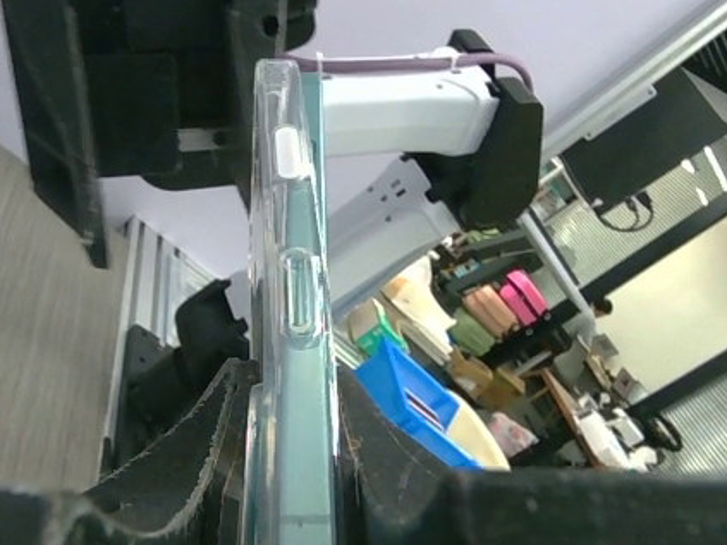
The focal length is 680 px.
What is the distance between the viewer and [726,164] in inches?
200.88

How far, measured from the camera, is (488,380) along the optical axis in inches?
164.53

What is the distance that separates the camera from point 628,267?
4.930 m

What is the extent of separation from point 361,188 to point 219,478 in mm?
809

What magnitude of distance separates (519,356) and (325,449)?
5086 millimetres

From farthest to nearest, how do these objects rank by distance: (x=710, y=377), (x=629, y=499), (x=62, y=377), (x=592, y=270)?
(x=592, y=270), (x=710, y=377), (x=62, y=377), (x=629, y=499)

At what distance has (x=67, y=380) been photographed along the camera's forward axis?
56.3cm

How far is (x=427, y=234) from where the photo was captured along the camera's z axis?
1.760ft

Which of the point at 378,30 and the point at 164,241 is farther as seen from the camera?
the point at 164,241

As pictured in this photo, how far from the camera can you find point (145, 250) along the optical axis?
0.822 metres

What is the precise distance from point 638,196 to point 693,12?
322 mm

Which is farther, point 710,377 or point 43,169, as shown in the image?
point 710,377

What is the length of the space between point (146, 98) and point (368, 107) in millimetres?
183

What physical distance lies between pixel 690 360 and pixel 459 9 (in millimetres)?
4323

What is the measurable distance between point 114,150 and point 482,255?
1.381m

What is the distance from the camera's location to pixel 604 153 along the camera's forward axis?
104.8 cm

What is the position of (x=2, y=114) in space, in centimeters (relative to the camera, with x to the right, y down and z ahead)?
(-39.1, -17.2, 70.2)

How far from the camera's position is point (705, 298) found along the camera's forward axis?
466.9 centimetres

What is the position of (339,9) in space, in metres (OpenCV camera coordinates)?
(-0.027, -0.289, 0.750)

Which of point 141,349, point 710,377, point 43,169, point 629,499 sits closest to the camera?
point 629,499

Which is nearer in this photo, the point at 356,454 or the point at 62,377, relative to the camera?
the point at 356,454

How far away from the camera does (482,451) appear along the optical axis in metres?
1.645

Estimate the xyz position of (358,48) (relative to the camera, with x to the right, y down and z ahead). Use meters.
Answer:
(-0.007, -0.255, 0.781)
